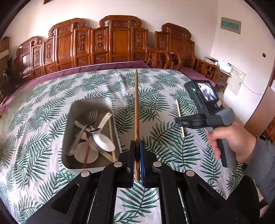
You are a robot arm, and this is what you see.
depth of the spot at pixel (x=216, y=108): 16.7 cm
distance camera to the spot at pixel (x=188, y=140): 28.0 cm
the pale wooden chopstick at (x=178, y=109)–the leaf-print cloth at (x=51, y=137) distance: 44.0 cm
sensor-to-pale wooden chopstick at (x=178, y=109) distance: 37.3 cm
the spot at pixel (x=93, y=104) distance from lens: 30.4 cm
